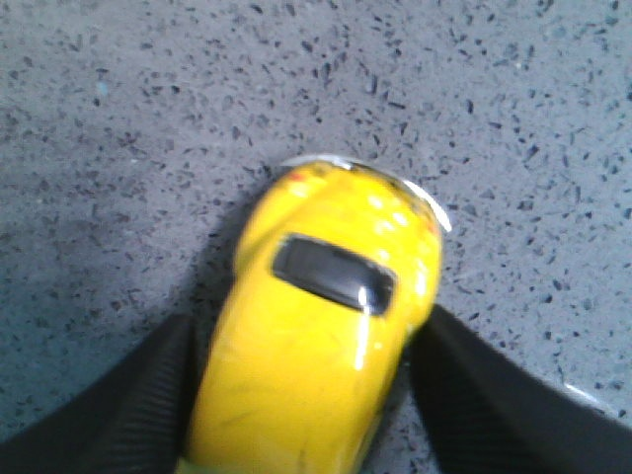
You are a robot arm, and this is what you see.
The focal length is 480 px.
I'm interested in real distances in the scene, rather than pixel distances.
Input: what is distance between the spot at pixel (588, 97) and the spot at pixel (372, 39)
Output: In the real scene, the spot at pixel (588, 97) and the spot at pixel (372, 39) are separated by 5.4cm, point to point.
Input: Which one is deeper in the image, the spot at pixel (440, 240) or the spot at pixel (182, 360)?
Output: Between the spot at pixel (182, 360) and the spot at pixel (440, 240), the one lying at greater depth is the spot at pixel (440, 240).
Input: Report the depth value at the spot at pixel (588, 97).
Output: The spot at pixel (588, 97) appears at a camera distance of 11.8cm.
